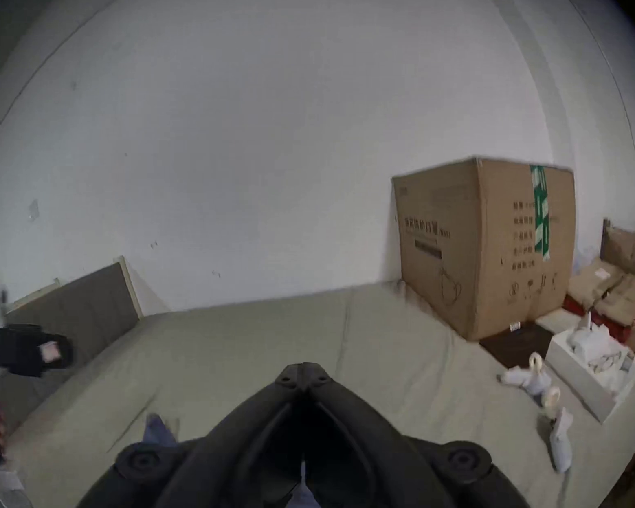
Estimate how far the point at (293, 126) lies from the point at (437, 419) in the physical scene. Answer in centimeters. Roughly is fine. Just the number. 115
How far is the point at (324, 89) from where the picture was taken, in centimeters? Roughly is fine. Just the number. 92
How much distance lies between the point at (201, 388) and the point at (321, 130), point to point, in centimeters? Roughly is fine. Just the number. 110
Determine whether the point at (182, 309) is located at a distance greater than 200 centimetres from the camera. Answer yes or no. No.
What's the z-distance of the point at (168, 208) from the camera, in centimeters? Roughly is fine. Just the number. 100
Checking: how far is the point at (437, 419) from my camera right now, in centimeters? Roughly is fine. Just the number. 34
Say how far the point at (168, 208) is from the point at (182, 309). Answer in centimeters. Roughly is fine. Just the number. 56
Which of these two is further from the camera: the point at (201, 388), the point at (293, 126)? point at (293, 126)
